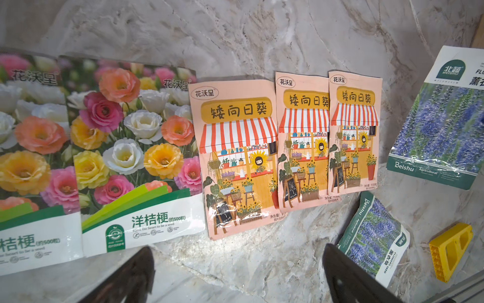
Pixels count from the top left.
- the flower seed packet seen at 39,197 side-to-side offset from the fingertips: 17.7 cm left
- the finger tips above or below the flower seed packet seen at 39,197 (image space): below
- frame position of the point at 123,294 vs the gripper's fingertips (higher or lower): lower
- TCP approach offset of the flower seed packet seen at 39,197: 5.7 cm
